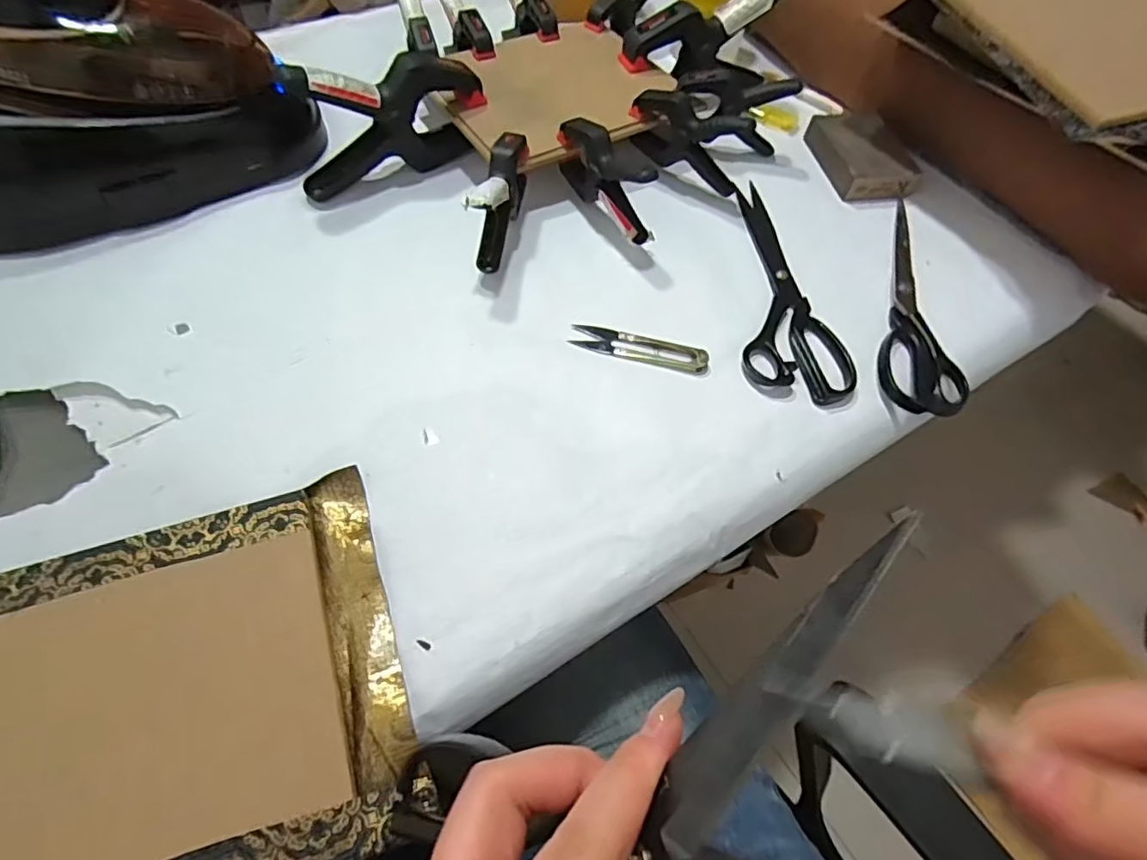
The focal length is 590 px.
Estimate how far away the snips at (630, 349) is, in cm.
43.9
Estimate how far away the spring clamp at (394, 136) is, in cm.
48.7
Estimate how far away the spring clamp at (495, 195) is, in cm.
45.6
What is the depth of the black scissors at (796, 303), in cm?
48.2
